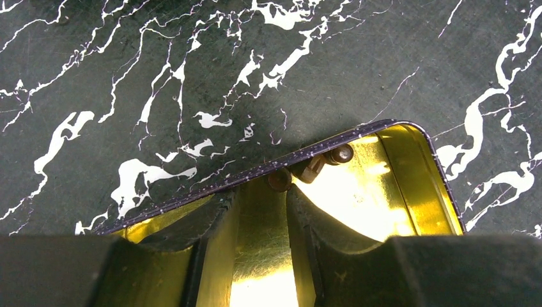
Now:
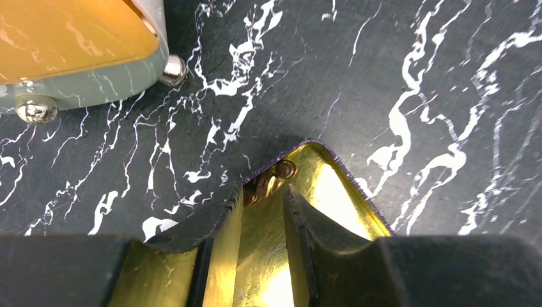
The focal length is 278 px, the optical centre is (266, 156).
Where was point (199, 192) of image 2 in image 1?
[210, 143]
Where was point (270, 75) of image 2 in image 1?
[342, 18]
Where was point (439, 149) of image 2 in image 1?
[509, 164]
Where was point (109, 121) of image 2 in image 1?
[105, 14]
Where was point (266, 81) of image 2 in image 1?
[335, 25]
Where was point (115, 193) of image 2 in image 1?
[90, 115]
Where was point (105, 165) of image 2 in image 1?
[84, 73]
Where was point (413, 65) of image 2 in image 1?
[510, 59]
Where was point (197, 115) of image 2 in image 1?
[233, 41]
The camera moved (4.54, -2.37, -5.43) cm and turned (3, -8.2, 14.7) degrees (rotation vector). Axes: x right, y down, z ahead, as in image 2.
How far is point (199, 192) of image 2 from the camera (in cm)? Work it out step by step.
Match in image 1: (210, 143)
Lens distortion: small
Corrected for the turn = (210, 143) rotated by (-3, 8.2, -14.7) degrees = (251, 167)
Disparity in x = 251 - 199 = 52 px
Pixels from centre = 251 - 266 = -15 px
Depth = (focal length * move right - pixels from centre * move ahead) / disparity = (278 * 4.54 - (-15) * (-5.43)) / 52 = (1262.12 - 81.45) / 52 = 1180.67 / 52 = 22.7 cm
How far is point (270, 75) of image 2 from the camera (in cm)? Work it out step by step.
Match in image 1: (342, 18)
Lens distortion: small
Corrected for the turn = (342, 18) rotated by (-3, 8.2, -14.7) degrees = (347, 10)
Disparity in x = 347 - 270 = 77 px
Pixels from centre = 347 - 266 = 81 px
Depth = (focal length * move right - pixels from centre * move ahead) / disparity = (278 * 4.54 - 81 * (-5.43)) / 77 = (1262.12 - (-439.83)) / 77 = 1701.95 / 77 = 22.1 cm
